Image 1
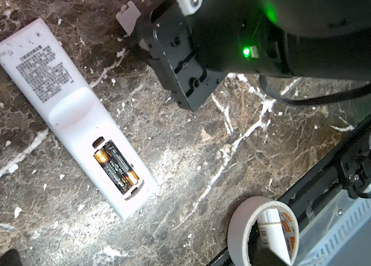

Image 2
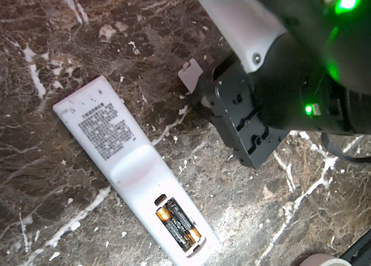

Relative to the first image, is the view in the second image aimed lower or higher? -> higher
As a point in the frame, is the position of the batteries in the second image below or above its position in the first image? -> below
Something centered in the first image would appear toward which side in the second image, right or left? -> right
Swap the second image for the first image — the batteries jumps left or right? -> left
